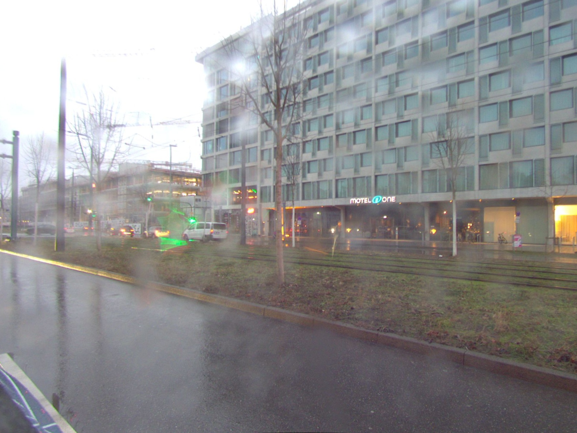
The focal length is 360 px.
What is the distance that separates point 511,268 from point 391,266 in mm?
3469

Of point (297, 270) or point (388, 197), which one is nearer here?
point (297, 270)

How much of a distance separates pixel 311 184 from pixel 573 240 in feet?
95.7

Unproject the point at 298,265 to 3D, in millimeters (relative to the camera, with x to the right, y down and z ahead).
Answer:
(320, 1538, 11680)

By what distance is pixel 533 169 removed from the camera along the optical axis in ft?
102

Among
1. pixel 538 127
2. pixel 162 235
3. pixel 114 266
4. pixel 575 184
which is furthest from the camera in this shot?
pixel 162 235

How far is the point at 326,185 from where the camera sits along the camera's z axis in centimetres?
4654

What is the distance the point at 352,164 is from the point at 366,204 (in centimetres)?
530

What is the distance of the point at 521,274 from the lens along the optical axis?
9623mm

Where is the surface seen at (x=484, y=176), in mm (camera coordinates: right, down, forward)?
(15458, -3048, 27591)

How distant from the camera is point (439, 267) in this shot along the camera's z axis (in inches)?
433

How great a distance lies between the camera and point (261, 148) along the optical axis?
55987mm

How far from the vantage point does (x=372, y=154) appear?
42.0 meters

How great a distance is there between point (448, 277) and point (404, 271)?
141 cm

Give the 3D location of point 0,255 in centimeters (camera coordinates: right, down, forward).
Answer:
(-1443, 189, 1877)

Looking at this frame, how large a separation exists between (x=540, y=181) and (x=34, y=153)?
3299 cm

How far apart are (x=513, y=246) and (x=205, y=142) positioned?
188ft

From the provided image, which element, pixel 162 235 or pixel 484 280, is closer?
pixel 484 280

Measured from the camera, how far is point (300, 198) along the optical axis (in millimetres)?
49720

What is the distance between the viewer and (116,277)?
31.3ft

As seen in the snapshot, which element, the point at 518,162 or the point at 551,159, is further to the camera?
the point at 551,159

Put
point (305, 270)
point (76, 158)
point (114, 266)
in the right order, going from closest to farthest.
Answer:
point (305, 270), point (114, 266), point (76, 158)

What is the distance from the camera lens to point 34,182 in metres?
21.5
